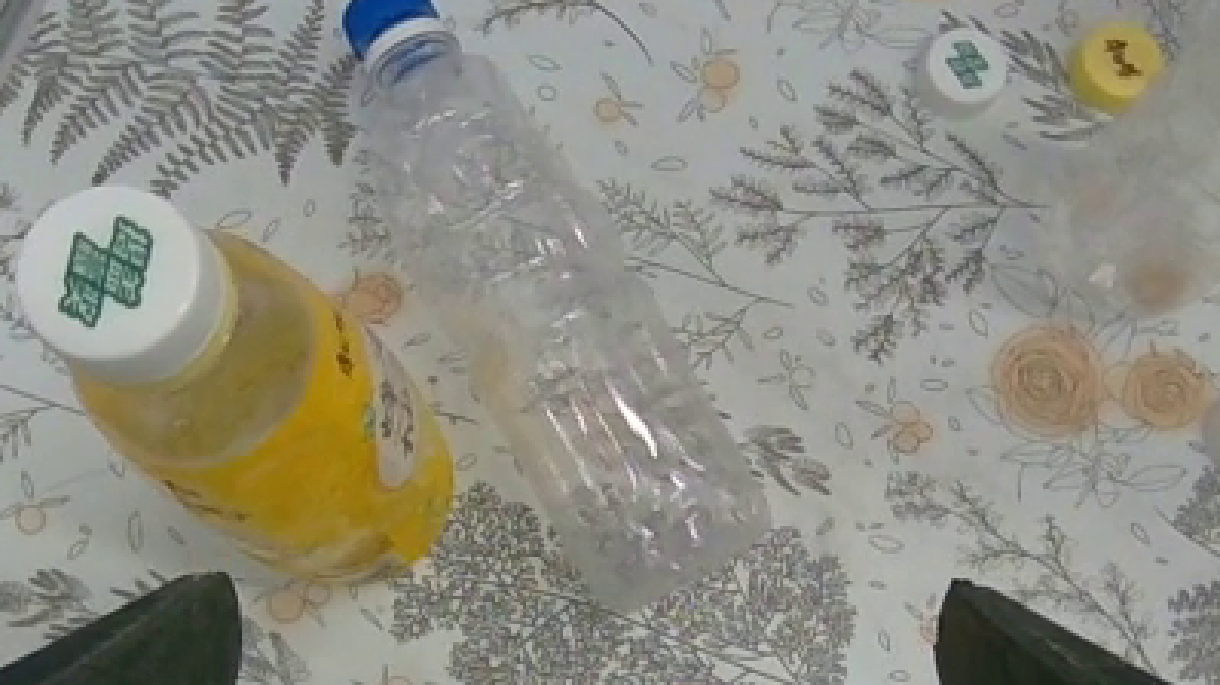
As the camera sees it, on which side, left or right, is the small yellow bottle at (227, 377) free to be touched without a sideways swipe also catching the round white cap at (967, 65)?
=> left
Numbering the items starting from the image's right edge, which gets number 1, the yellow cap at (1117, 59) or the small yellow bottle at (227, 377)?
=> the yellow cap
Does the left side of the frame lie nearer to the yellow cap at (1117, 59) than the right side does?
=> no
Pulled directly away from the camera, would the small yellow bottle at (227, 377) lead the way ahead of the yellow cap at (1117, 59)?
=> no
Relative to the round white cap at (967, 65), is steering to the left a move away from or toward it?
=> away from
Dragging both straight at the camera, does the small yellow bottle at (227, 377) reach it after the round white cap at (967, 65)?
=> no
